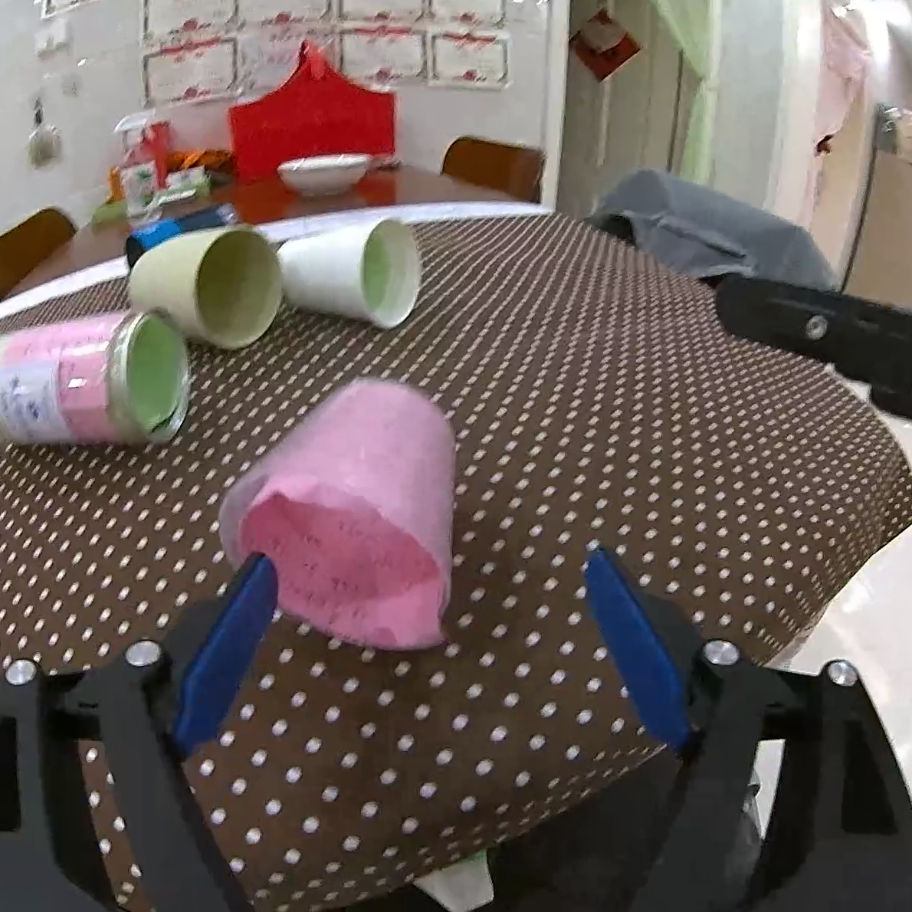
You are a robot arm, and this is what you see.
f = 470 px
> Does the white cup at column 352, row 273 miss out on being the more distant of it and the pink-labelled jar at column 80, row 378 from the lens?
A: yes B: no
B
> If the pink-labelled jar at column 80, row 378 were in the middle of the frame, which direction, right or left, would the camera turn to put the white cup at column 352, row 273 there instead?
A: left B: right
B
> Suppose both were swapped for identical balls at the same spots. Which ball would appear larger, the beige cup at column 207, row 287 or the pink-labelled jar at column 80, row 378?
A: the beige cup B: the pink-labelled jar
B
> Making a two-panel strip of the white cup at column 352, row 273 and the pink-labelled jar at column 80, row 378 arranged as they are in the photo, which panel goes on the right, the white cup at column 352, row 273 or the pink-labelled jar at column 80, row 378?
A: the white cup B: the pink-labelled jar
A
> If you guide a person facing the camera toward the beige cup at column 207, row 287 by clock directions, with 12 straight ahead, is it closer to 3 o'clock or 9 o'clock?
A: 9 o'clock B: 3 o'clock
B
